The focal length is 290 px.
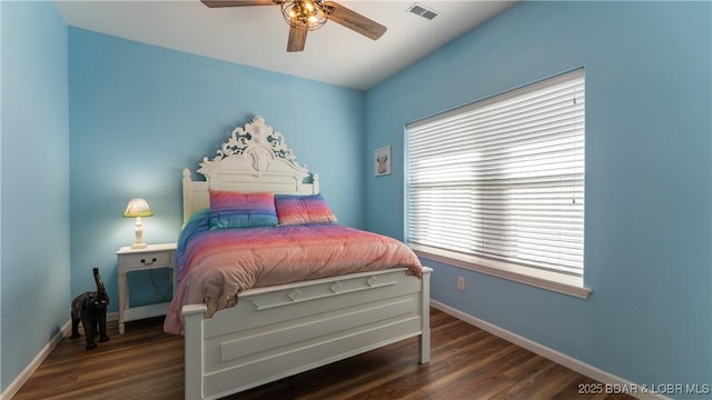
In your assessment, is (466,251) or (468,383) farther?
(466,251)

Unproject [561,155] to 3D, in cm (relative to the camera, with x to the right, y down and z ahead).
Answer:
(145, -32, 201)

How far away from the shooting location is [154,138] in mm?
2850

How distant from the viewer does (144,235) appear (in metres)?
2.78

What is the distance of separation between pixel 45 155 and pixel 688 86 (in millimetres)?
3998

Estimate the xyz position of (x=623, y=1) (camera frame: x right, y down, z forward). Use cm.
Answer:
(156, -116, 167)

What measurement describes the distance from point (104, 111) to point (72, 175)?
634mm

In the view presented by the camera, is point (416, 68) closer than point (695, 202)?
No

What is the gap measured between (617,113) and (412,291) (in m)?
1.66

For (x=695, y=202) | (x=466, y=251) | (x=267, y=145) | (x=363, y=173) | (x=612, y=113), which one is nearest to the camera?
(x=695, y=202)

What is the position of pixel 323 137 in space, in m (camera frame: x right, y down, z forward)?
(-0.44, -0.84, 3.82)

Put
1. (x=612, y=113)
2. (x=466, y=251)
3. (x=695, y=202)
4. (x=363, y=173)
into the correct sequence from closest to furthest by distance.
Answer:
1. (x=695, y=202)
2. (x=612, y=113)
3. (x=466, y=251)
4. (x=363, y=173)

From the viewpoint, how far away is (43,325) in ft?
6.63

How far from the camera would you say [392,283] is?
188 centimetres

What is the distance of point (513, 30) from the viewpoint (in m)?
2.25

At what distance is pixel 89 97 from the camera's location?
2.60 meters

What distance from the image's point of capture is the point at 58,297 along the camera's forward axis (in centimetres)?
228

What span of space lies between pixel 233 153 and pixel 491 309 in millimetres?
2979

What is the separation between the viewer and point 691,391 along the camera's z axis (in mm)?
1439

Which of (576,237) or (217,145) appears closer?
(576,237)

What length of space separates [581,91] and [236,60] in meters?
3.21

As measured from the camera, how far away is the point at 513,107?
2.30 meters

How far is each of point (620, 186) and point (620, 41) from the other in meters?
0.85
